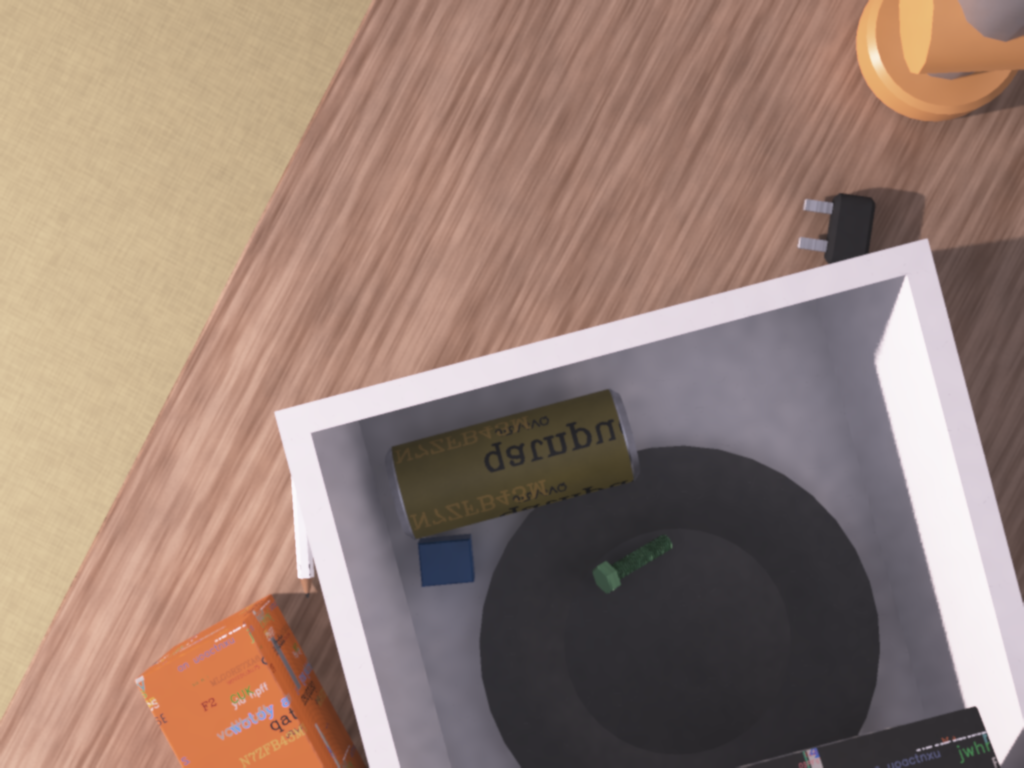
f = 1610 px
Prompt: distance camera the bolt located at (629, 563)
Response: 90.7 centimeters.

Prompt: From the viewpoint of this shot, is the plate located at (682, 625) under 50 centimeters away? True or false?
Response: False.

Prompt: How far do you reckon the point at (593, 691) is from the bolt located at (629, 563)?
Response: 8.2 centimeters.

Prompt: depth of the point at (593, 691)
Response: 93.0 centimeters.

